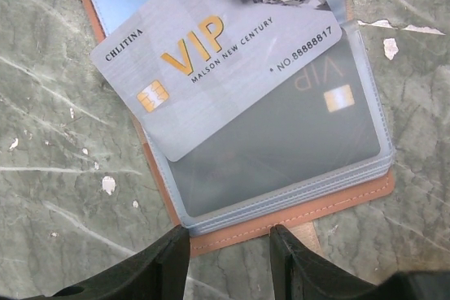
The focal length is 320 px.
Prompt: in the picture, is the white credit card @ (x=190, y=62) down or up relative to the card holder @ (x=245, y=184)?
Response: up

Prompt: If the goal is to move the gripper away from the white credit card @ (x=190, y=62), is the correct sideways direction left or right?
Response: right

